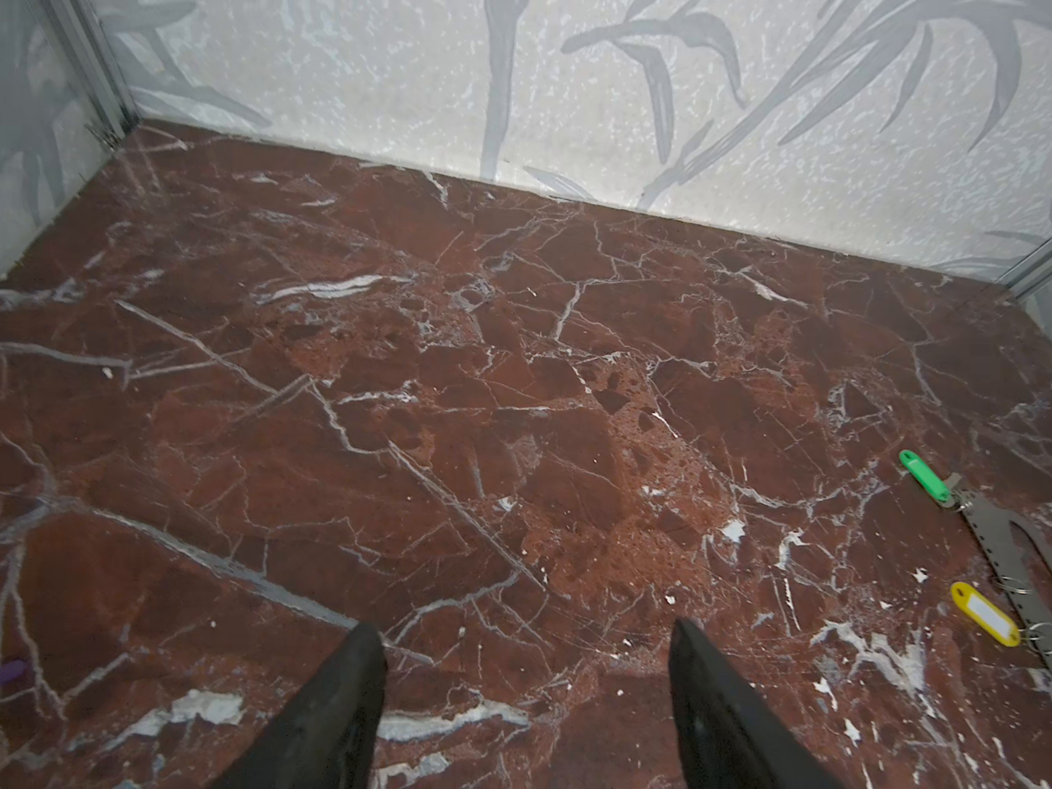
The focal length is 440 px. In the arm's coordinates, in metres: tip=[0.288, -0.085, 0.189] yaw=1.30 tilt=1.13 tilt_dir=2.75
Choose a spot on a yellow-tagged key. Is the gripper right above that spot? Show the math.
Yellow-tagged key: pixel (976, 606)
Going straight down, the gripper lands at: (440, 712)
Gap right in the picture ≈ 0.398 m
Gap up in the picture ≈ 0.061 m
Picture right, in the arm's axes = (cos(yaw), sin(yaw)) = (cos(1.30), sin(1.30)) = (0.267, 0.964)
Picture up, in the arm's axes = (-sin(yaw), cos(yaw)) = (-0.964, 0.267)
Move = gap right × picture right + gap up × picture up = 0.398 × (0.267, 0.964) + 0.061 × (-0.964, 0.267) = (0.047, 0.400) m
Target = tip + move = (0.288, -0.085) + (0.047, 0.400) = (0.335, 0.315) m
Distance to move = √(0.047² + 0.400²) = 0.403 m
Lined up (within 0.02 m)? 0.403 ≥ 0.02, so no
